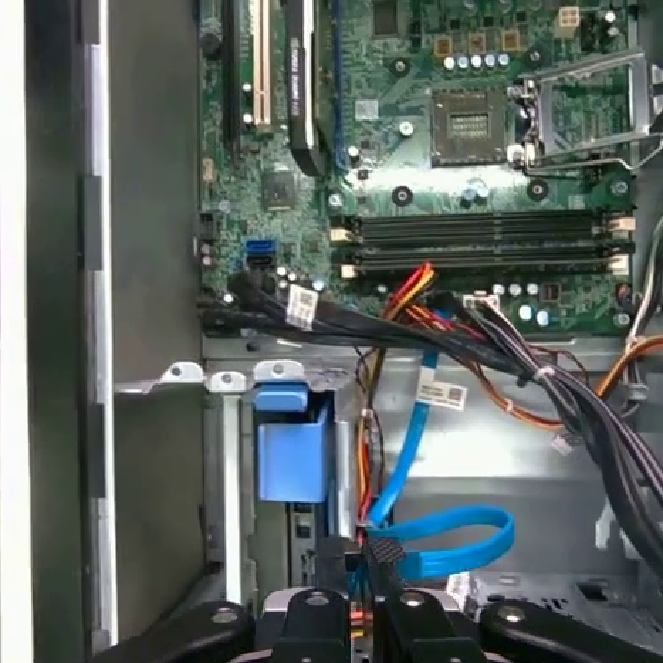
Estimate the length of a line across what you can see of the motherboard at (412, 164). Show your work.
Actual size ≈ 24.1 cm
Edge pixels: (201, 162), (630, 168)
Apparent size = √((630 - 201)² + (168 - 162)²) = 429 px
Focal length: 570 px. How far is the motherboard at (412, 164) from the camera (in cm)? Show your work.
Depth = focal length × actual size / apparent size = 570 × 24.1 / 429 = 32.0 cm
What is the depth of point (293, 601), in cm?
11.6
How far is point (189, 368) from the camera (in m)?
0.193
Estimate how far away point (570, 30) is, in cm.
30.8
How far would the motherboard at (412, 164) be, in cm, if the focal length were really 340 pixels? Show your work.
Depth = focal length × actual size / apparent size = 340 × 24.1 / 429 = 19.1 cm
